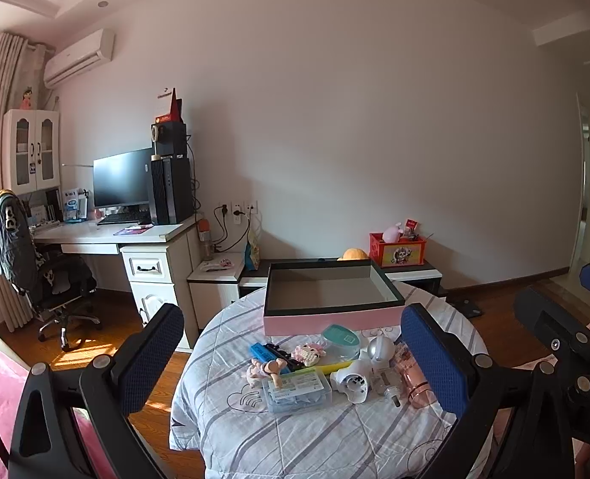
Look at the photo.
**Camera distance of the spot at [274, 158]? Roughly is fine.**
153 centimetres

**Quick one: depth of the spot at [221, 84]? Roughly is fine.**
140 centimetres

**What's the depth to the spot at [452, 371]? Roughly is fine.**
7 centimetres

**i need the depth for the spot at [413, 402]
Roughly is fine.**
28 centimetres

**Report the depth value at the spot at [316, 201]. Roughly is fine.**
160 centimetres

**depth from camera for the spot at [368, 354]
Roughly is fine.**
37 centimetres

